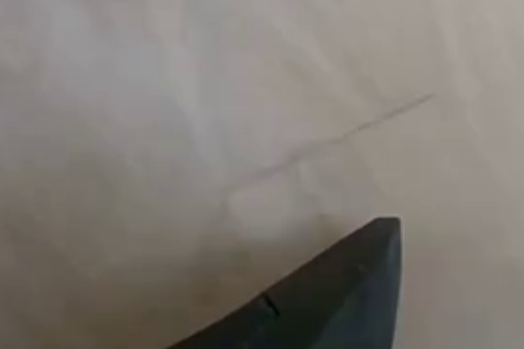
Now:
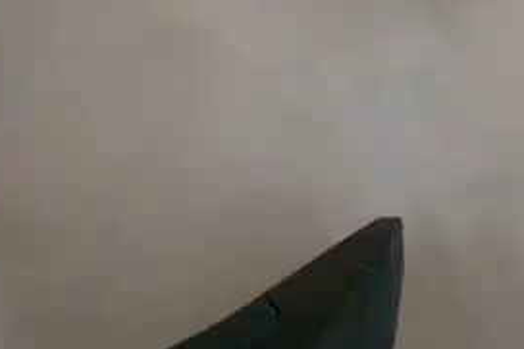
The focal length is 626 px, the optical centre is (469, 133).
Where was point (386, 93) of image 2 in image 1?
[151, 14]
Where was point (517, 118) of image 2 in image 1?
[351, 55]
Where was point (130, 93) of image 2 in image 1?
out of view
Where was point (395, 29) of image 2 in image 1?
out of view
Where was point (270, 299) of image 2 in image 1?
on the gripper
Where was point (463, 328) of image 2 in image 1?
out of view
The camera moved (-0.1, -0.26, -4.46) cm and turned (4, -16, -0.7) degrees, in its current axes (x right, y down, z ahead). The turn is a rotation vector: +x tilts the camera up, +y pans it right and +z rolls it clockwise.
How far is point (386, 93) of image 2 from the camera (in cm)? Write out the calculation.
Same point in image 1: (151, 14)
Lens distortion: small
Corrected for the turn = (151, 14) rotated by (-4, 16, 0.7) degrees = (351, 65)
Disparity in x = 351 - 386 = -35 px
Pixels from centre = 351 - 469 = -118 px
Depth = (focal length * move right - pixels from centre * move ahead) / disparity = (626 * (-0.1) - (-118) * (-4.46)) / (-35) = (-62.6 - 526.28) / (-35) = -588.88 / (-35) = 16.8 cm
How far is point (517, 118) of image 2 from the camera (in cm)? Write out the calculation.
Same point in image 1: (351, 55)
Lens distortion: small
Corrected for the turn = (351, 55) rotated by (-4, 16, 0.7) degrees = (528, 100)
Disparity in y = 100 - 118 = -18 px
Pixels from centre = 100 - 133 = -33 px
Depth = (focal length * move down - pixels from centre * move ahead) / disparity = (626 * (-0.26) - (-33) * (-4.46)) / (-18) = (-162.76 - 147.18) / (-18) = -309.94 / (-18) = 17.2 cm
